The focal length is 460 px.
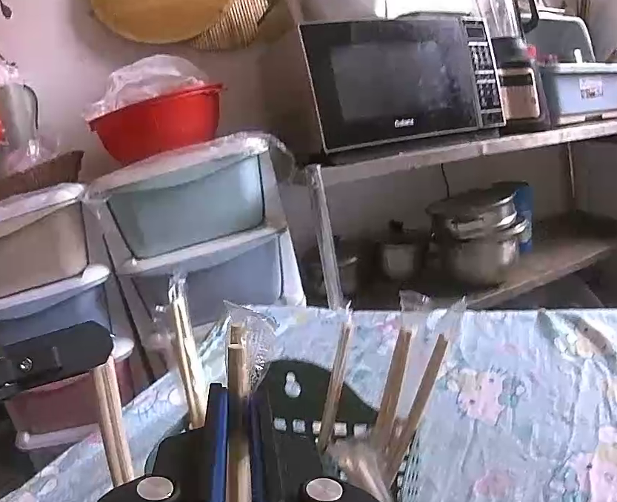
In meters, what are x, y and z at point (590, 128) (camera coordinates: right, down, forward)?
(0.775, -0.339, 1.032)

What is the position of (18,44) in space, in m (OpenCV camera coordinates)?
(-0.703, -0.546, 0.894)

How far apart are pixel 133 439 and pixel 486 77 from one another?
0.980 meters

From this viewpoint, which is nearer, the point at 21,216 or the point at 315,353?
the point at 315,353

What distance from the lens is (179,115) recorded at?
2.575ft

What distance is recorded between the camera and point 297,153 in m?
0.976

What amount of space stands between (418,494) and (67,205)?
735mm

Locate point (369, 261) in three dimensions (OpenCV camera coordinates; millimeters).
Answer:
(159, 25, 1172)

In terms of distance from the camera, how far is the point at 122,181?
2.424ft

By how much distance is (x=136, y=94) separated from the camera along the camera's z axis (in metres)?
0.818

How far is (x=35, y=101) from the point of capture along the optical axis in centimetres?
94.5

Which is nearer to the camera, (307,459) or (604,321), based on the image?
(307,459)

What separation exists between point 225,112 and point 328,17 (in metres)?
0.405

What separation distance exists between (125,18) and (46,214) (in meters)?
0.554

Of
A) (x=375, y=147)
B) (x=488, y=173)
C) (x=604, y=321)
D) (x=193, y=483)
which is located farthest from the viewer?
(x=488, y=173)

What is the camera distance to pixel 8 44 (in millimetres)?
885

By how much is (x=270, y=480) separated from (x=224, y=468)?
0.034 ft

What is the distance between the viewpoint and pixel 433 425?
41.8cm

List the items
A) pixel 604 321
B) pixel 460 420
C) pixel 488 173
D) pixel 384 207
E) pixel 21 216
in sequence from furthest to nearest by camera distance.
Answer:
pixel 488 173, pixel 384 207, pixel 21 216, pixel 604 321, pixel 460 420

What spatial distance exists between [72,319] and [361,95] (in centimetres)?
70.2

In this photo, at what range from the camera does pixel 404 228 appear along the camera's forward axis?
1.290m

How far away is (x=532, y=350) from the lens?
50.6 centimetres
